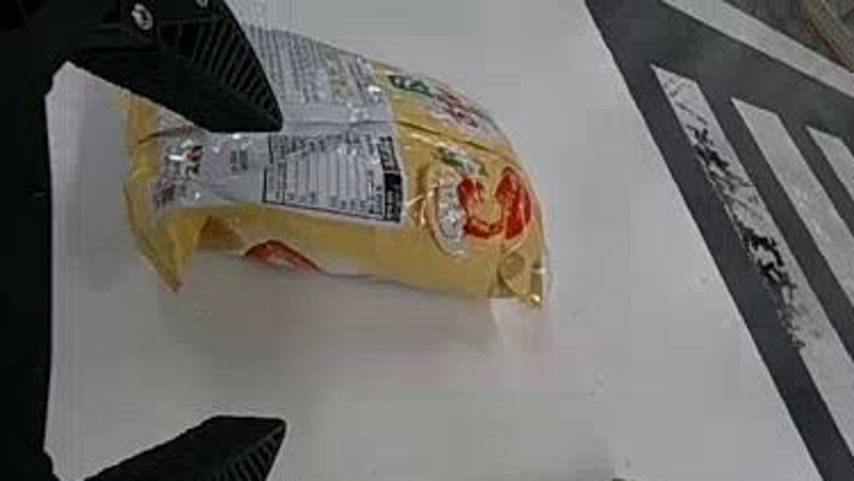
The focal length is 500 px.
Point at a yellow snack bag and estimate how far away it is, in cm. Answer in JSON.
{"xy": [381, 192], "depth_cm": 24.0}
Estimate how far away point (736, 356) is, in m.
0.444
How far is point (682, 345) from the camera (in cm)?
41.3
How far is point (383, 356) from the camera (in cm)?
27.9
